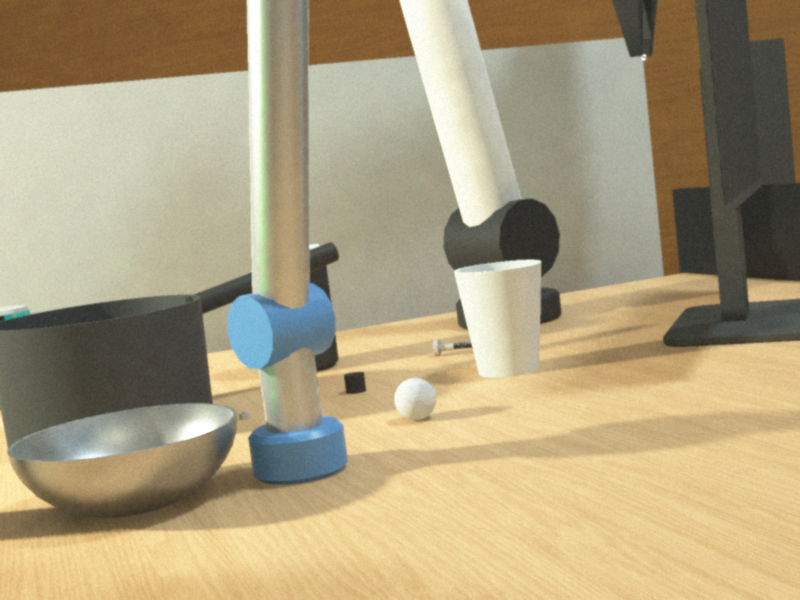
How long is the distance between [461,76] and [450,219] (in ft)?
0.647

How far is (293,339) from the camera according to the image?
80.2 centimetres

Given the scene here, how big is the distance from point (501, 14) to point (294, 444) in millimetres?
3294

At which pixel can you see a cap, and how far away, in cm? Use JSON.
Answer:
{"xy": [355, 382], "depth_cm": 111.4}

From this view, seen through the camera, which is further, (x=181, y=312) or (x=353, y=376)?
(x=353, y=376)

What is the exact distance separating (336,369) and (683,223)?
28.69 inches

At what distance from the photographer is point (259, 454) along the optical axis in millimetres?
812

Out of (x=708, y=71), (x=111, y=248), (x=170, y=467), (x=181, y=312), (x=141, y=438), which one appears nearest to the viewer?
(x=170, y=467)

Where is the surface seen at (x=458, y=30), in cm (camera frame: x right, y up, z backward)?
(7.1, 32.7, -136.8)

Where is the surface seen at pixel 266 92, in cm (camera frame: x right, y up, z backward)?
(-9.1, 14.1, -76.6)

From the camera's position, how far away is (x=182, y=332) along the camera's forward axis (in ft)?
3.385

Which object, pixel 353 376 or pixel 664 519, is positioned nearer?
pixel 664 519

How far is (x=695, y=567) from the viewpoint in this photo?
560 mm

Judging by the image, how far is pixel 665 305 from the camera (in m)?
1.451

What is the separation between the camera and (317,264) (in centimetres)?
119.1

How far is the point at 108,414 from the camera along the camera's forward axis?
878 millimetres

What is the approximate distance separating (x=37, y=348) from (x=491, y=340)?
422 millimetres

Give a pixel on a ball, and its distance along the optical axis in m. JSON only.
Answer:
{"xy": [415, 399], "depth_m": 0.947}

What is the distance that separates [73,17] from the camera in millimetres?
4557
